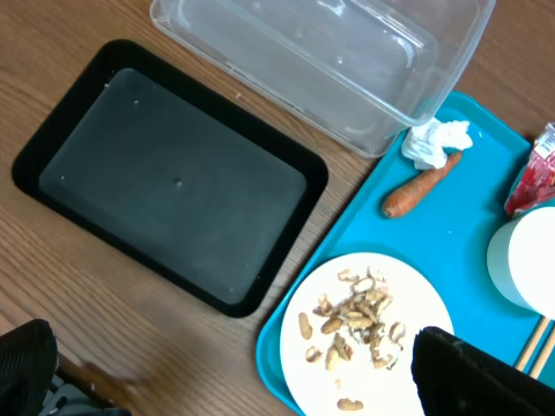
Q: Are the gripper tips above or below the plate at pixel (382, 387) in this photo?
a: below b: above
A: b
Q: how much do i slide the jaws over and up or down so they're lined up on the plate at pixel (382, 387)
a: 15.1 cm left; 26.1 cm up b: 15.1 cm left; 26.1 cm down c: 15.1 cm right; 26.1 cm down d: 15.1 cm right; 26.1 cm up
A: c
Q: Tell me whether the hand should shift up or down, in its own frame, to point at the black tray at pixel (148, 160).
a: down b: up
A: a
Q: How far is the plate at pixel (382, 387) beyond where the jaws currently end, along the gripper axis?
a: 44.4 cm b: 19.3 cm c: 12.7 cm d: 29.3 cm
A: b
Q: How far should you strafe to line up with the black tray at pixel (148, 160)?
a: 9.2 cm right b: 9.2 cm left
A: b
